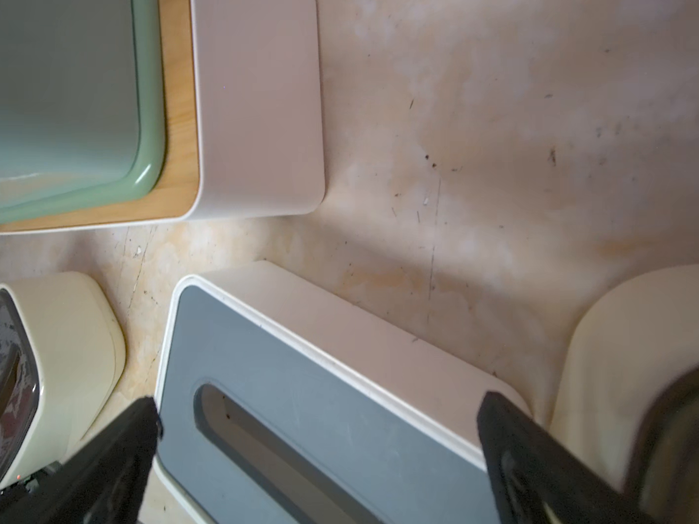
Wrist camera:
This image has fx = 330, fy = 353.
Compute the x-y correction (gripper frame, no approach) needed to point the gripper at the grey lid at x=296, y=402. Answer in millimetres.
8 left, 42 down

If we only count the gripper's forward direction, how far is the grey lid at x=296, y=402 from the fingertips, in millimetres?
39

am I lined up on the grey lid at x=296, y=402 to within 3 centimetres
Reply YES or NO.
NO.

